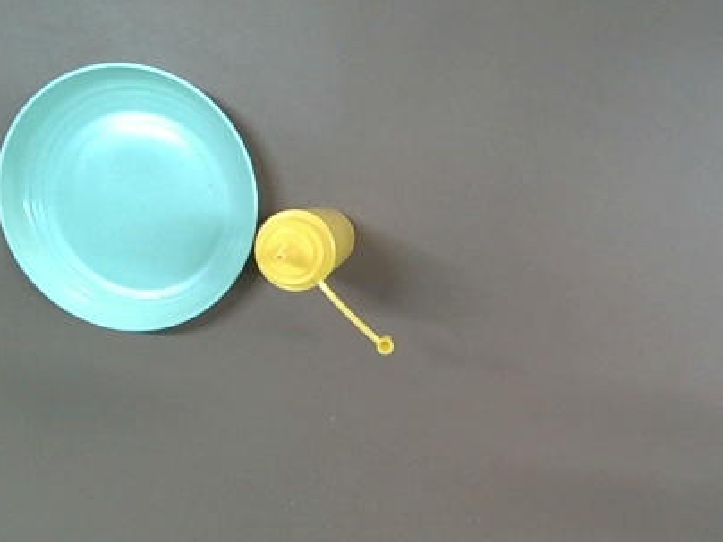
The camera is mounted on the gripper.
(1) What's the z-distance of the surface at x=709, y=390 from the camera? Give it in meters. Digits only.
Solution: 0.529
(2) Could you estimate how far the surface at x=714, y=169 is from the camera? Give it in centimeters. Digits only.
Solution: 51.2
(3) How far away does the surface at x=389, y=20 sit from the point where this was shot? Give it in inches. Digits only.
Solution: 20.9
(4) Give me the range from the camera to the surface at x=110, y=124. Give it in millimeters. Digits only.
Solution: 557
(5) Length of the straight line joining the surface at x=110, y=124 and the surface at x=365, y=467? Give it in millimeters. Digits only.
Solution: 338
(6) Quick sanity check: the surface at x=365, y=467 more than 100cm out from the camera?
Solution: no
